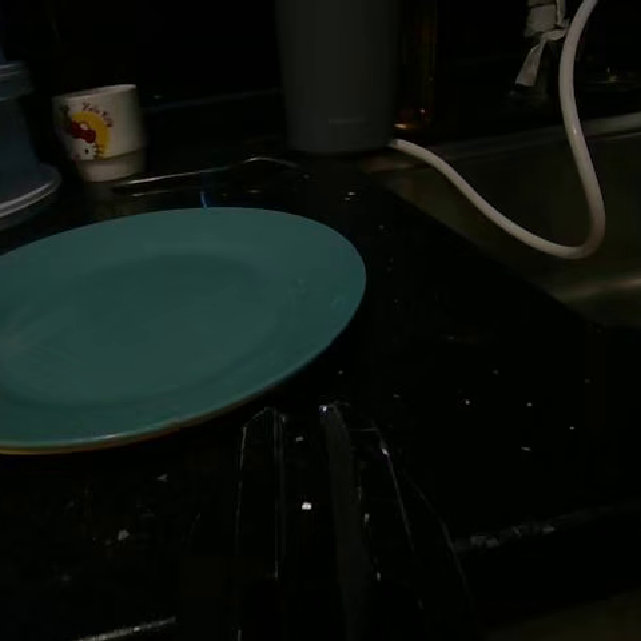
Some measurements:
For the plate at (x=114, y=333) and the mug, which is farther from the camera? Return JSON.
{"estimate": "mug"}
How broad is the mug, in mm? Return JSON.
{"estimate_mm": 79}
